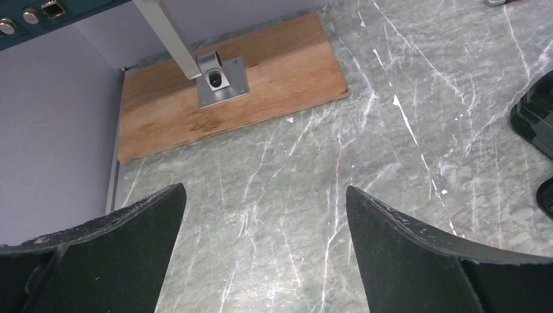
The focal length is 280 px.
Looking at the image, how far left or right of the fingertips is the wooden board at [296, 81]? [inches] right: 1.6
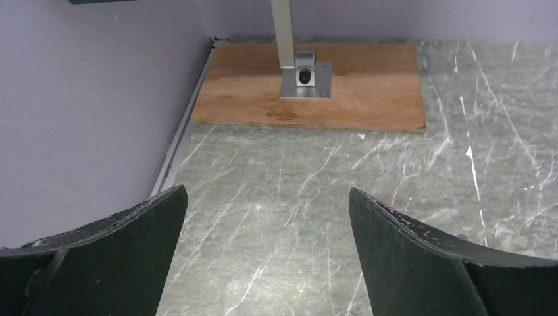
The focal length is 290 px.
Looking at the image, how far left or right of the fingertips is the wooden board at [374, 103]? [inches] right: 7.2
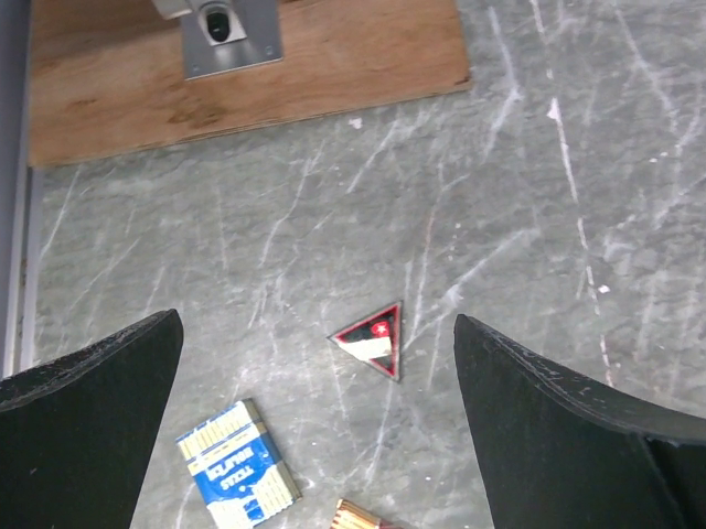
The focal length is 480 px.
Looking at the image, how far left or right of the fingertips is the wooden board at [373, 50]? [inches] right: 1.5
